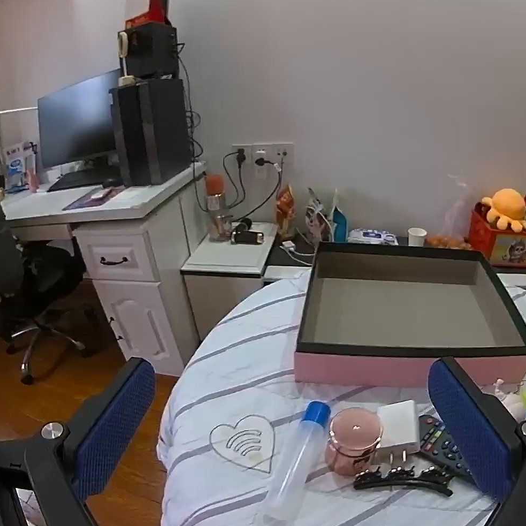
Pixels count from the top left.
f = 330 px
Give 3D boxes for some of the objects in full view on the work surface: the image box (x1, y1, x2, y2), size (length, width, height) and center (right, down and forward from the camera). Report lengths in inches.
pink cosmetic jar: [325, 407, 383, 477]; [1.8, 1.7, 1.9]; [2.9, 6.2, 9.8] in

